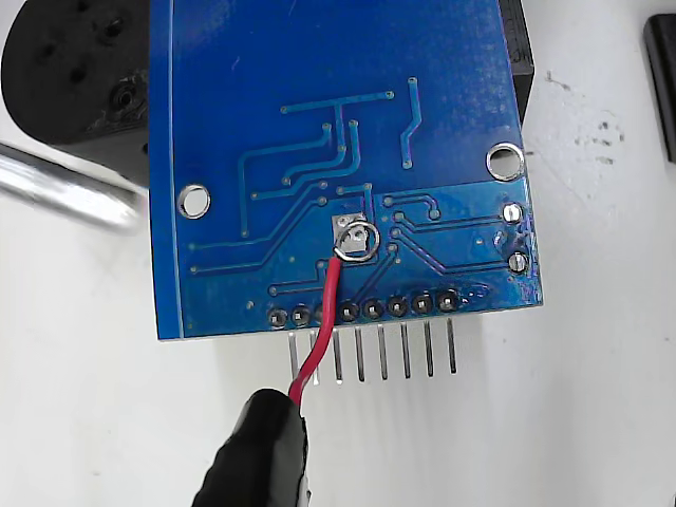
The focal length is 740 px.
Is the circuit board located at (265, 63) in excess of 300 mm from the lens? No.
Is the surface at (341, 20) located more distant from the camera compared to the surface at (418, 410)? No.
Estimate, in the real 3D scene, the distance from the circuit board located at (265, 63) to the surface at (341, 20). Give it in millimetres. 20 mm.
Depth of the surface at (358, 259) from the viewer in millimetres? 157 mm.
Which is nearer to the camera, would you say: the surface at (107, 211) or the surface at (270, 112)? The surface at (270, 112).
